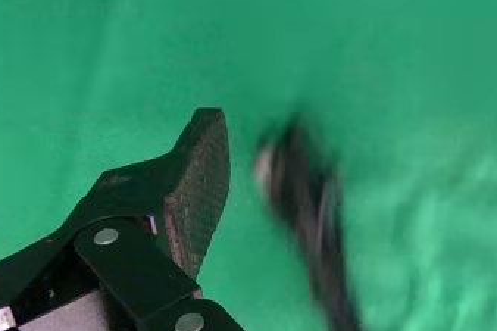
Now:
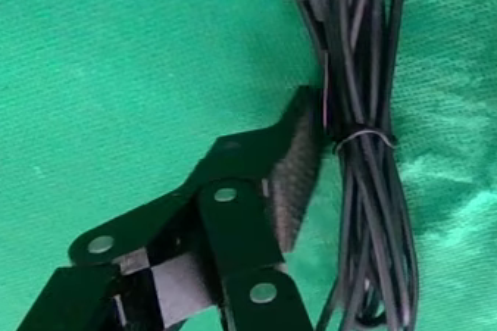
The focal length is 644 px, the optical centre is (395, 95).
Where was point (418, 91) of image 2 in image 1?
[358, 249]
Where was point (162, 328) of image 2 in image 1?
on the gripper
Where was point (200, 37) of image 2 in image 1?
[229, 244]
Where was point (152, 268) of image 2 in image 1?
on the gripper
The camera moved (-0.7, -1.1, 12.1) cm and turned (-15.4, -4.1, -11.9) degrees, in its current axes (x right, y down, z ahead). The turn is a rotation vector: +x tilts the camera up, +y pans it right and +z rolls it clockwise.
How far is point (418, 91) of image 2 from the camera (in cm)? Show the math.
In image 1: (358, 249)
Lens distortion: small
With the camera's turn undone = (358, 249) rotated by (15.4, 4.1, 11.9) degrees = (392, 68)
Disparity in x = 392 - 418 = -26 px
Pixels from centre = 392 - 395 = -3 px
Depth = (focal length · move right - pixels from centre · move ahead) / disparity = (644 · (-0.7) - (-3) · 12.1) / (-26) = (-450.8 - (-36.3)) / (-26) = -414.5 / (-26) = 15.9 cm
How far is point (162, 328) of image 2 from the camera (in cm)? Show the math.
In image 1: it moves with the camera, so can't triangulate
Depth by eye ≈ 10.9 cm
